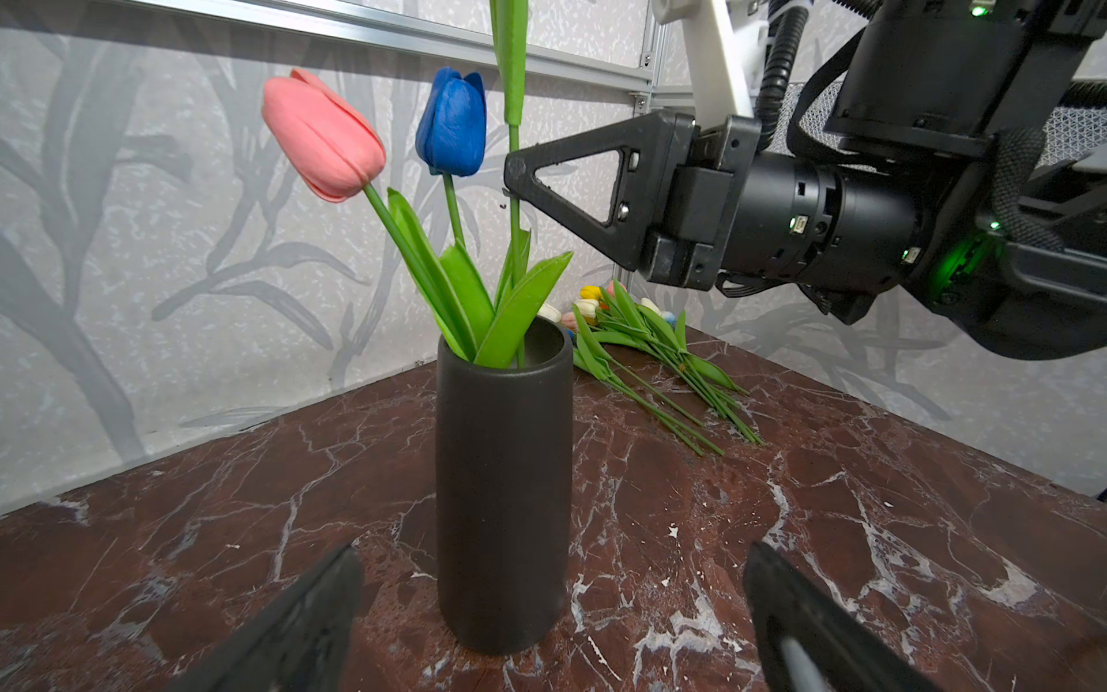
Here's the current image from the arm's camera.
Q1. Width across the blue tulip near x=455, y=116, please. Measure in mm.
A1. Looks like 29 mm.

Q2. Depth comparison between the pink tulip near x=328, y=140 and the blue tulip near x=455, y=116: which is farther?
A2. The blue tulip.

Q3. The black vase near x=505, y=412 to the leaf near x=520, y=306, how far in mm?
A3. About 49 mm apart.

